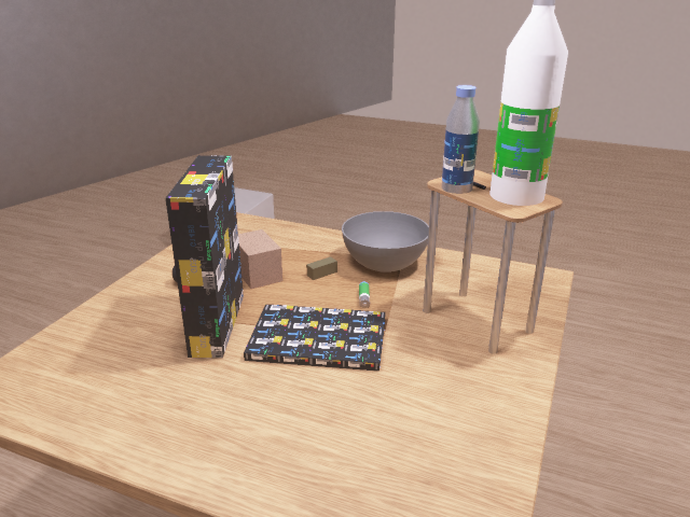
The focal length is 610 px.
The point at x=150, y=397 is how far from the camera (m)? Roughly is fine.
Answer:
about 1.0 metres
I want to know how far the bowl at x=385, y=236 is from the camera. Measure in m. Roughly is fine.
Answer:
about 1.4 metres
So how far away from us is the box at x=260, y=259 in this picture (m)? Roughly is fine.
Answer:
about 1.2 metres
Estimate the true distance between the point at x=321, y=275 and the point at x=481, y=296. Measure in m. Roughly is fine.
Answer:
about 0.3 metres
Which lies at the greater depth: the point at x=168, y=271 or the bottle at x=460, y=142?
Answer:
the point at x=168, y=271
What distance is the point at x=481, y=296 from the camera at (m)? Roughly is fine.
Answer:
about 1.2 metres
